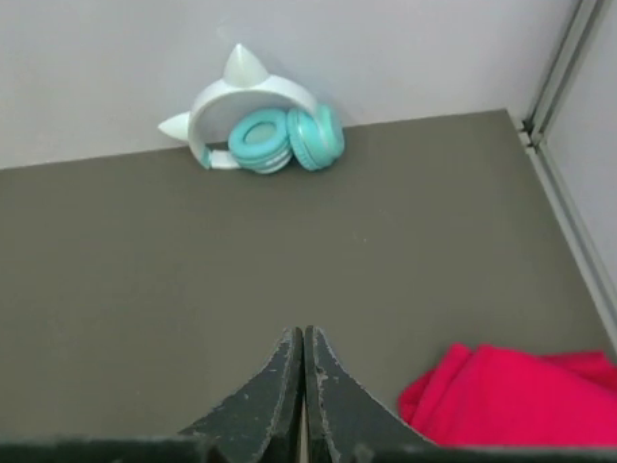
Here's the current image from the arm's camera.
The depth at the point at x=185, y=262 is 25.3 inches.
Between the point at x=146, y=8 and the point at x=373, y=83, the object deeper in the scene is the point at x=373, y=83.
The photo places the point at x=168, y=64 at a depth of 25.2 inches.
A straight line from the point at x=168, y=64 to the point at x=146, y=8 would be 2.8 inches long.
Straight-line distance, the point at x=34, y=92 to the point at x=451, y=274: 21.4 inches.
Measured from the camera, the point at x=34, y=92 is 25.6 inches away.
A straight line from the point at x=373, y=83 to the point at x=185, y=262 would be 13.1 inches long.
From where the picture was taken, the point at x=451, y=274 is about 24.3 inches away.
